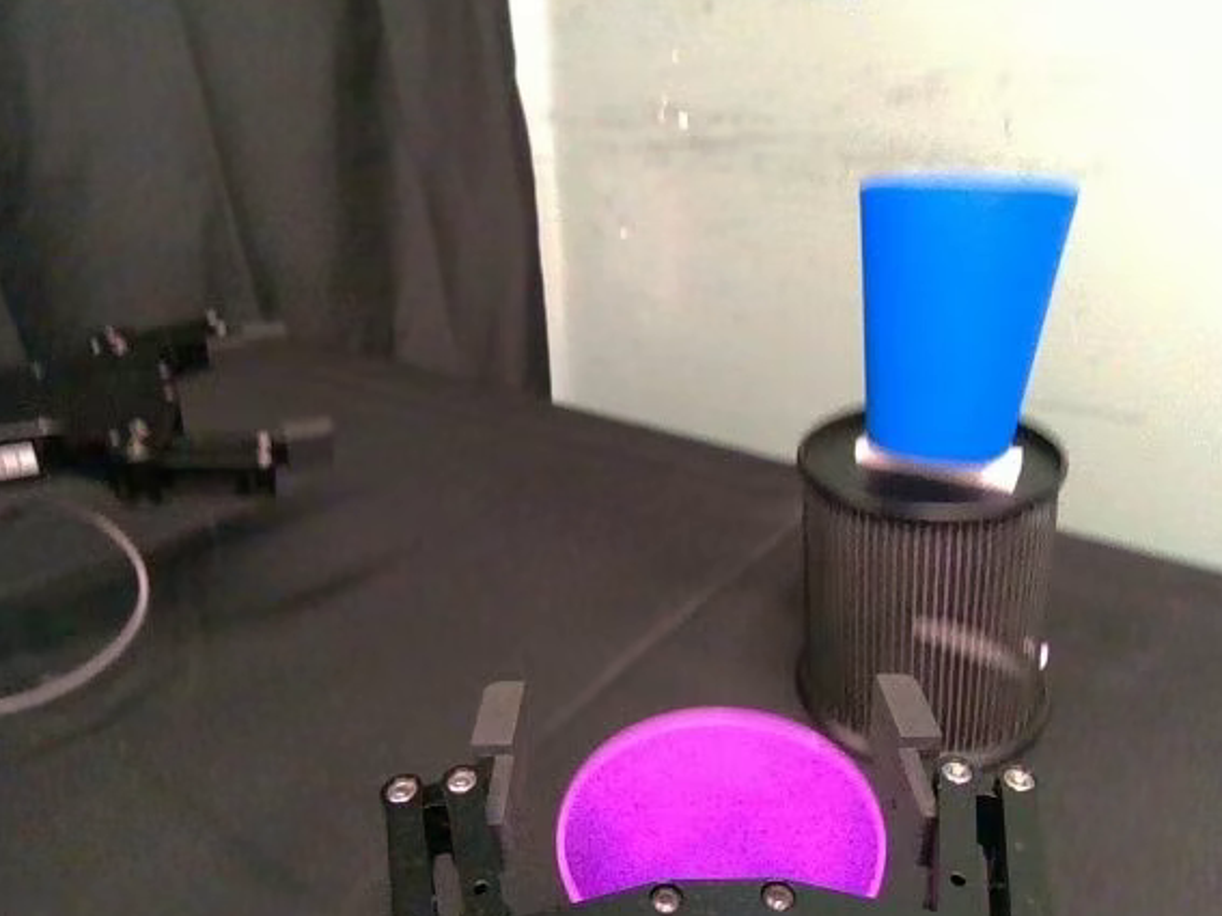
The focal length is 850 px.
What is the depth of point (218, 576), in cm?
42.4
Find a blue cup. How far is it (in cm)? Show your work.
Location: (962, 251)
Edges: (968, 177), (968, 462)
Apparent size = 462 − 177 = 285 px
True size ≈ 8.2 cm
Distance = focal length × true size ÷ apparent size = 850 × 8.2 ÷ 285 = 24.5 cm
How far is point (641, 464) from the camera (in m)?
0.524
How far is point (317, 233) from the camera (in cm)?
82.5
